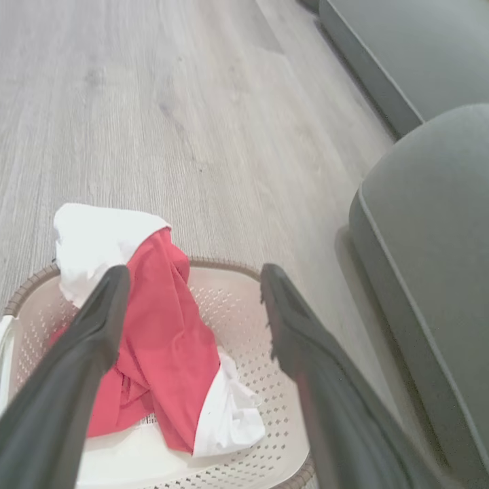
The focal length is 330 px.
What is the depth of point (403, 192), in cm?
54.2
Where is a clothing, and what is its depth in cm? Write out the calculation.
Pixel: (159, 339)
Endpoints: (133, 211), (180, 451)
Size in the image = sqrt((180 - 133)^2 + (451 - 211)^2) = 245 px
Real size ≈ 29.1 cm
Distance = focal length * real size / size in the image = 330 * 29.1 / 245 = 39.2 cm
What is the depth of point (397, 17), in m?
1.070
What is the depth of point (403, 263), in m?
0.532
